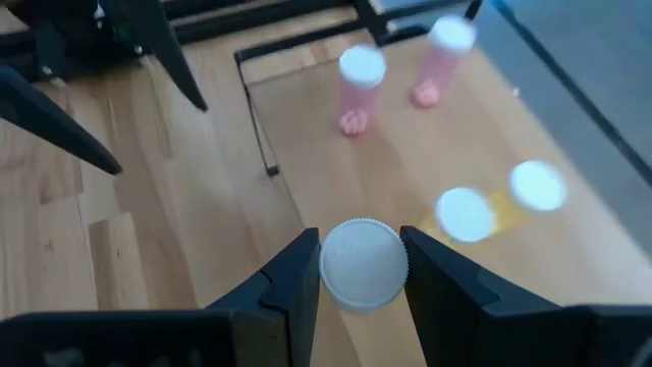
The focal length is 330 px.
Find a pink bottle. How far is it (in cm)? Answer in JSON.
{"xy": [453, 34], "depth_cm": 20.0}
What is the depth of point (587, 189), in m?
0.231
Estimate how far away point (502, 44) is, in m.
1.652
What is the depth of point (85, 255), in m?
0.333
